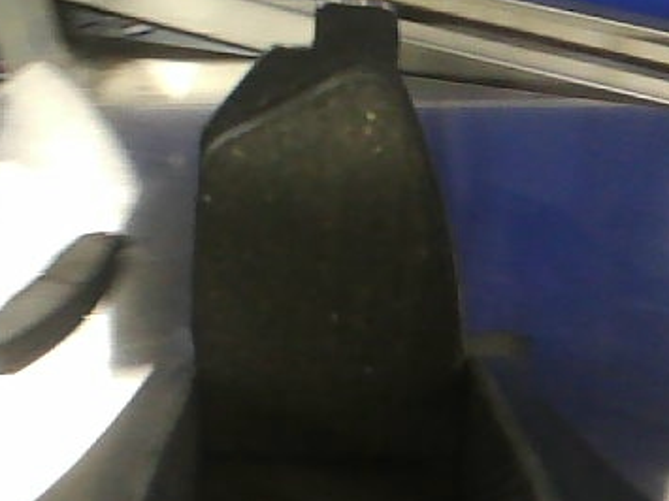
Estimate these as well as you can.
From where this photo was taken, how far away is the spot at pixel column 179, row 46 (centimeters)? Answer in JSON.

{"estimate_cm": 74.5}

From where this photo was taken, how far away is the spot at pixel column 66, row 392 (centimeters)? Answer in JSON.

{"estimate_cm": 45.5}

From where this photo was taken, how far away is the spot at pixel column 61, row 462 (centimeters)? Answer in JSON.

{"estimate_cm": 42.1}

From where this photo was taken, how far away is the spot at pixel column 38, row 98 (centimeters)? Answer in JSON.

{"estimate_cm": 68.4}

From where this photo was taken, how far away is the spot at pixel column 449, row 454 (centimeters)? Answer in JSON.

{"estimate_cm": 11.5}

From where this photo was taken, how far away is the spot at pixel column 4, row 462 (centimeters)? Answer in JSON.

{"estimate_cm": 42.3}

